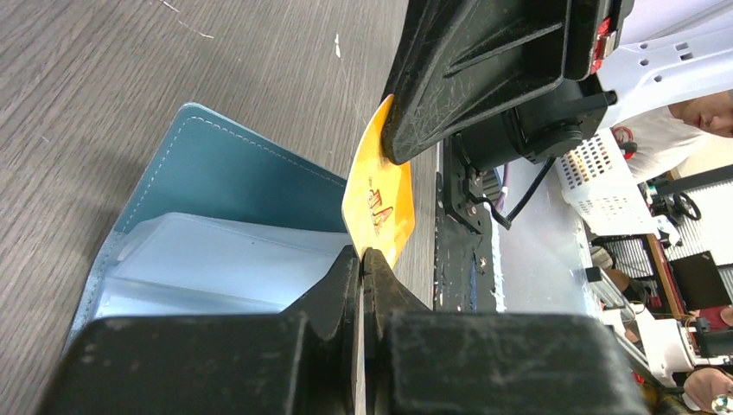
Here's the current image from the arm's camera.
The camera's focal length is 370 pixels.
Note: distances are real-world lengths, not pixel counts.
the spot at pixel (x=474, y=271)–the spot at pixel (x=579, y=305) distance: 0.383 m
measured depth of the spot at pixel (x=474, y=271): 0.378 m
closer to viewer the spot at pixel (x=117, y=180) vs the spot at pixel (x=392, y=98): the spot at pixel (x=392, y=98)
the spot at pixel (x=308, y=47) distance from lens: 0.291 m
